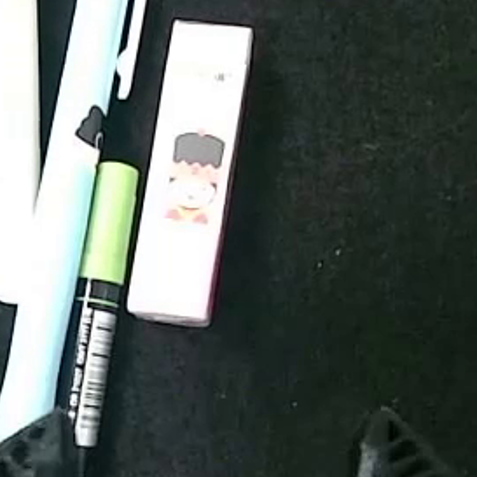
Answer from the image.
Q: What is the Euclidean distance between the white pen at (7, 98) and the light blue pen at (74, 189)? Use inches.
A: 1.0 inches
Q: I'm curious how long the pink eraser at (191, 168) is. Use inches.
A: 2.4 inches
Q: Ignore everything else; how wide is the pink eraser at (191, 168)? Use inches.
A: 0.6 inches
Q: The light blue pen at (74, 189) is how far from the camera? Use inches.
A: 6.4 inches
